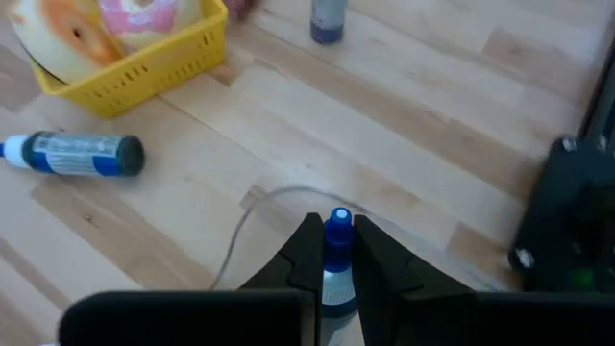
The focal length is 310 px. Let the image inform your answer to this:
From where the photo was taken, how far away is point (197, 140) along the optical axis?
0.279 metres

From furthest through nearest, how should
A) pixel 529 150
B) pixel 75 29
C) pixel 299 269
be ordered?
pixel 529 150
pixel 75 29
pixel 299 269

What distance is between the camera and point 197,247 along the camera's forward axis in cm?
24.4

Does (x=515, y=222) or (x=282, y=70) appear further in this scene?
(x=282, y=70)

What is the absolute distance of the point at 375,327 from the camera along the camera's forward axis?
0.073m

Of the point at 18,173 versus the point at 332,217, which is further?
the point at 18,173

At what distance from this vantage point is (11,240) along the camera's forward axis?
0.803 ft

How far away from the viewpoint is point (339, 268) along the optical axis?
3.97 inches

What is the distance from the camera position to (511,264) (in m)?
0.221

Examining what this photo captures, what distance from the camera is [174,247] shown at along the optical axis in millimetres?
244

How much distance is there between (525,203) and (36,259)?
0.396 m

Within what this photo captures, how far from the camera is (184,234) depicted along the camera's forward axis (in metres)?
0.247

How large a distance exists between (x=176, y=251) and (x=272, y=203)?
0.083 metres

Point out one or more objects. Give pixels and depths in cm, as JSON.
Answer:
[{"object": "small blue-capped bottle", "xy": [336, 252], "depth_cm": 9.6}]

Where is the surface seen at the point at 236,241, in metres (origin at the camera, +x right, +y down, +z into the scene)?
(-0.056, 0.054, 0.246)

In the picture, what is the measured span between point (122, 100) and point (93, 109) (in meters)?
0.024

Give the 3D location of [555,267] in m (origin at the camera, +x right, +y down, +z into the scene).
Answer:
(0.171, 0.065, 0.212)

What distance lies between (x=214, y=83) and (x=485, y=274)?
290 millimetres
